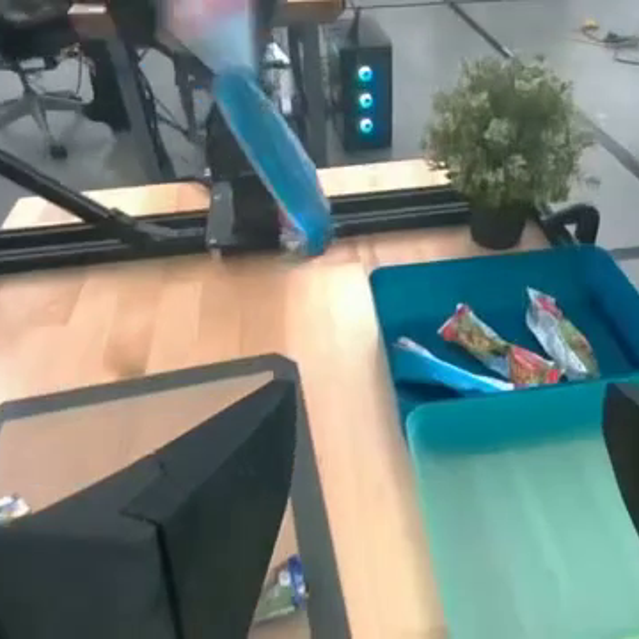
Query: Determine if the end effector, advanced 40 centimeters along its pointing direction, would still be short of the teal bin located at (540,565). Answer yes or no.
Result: no
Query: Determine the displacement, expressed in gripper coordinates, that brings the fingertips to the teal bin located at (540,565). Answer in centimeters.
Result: 9.2 right; 26.5 down; 23.2 forward
